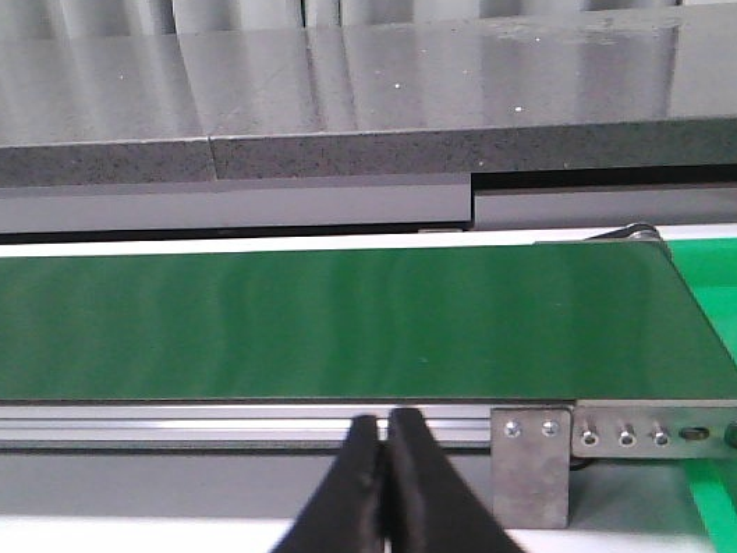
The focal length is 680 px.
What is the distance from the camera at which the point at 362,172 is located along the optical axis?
0.585m

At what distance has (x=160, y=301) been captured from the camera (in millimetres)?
391

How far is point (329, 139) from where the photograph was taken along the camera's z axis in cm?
57.4

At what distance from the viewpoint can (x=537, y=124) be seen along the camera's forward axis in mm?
556

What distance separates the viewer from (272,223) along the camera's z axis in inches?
24.83

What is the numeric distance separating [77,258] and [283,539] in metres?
0.415

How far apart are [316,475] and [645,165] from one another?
1.223ft

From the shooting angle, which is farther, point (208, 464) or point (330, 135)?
point (330, 135)

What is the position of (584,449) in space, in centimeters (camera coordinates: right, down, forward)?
(9.1, 7.3, 28.9)

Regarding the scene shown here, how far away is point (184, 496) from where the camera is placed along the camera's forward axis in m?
0.355

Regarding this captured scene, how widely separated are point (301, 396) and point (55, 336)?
0.491ft

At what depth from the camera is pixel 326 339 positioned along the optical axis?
1.129 ft

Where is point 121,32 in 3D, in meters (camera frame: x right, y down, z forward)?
(-0.436, -0.431, 1.231)

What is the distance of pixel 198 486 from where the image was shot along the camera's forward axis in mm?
360

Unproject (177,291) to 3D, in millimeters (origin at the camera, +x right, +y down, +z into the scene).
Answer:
(-110, 9, 400)

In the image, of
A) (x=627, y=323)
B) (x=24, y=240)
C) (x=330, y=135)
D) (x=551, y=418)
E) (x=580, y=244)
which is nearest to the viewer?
(x=551, y=418)

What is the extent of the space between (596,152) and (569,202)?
5.5cm

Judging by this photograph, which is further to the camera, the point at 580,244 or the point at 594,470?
the point at 580,244

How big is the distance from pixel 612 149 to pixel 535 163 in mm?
61

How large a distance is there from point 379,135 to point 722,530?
38.9 centimetres

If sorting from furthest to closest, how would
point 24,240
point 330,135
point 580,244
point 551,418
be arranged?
point 24,240 → point 330,135 → point 580,244 → point 551,418

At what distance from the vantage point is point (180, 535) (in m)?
0.332

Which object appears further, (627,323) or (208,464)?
(208,464)
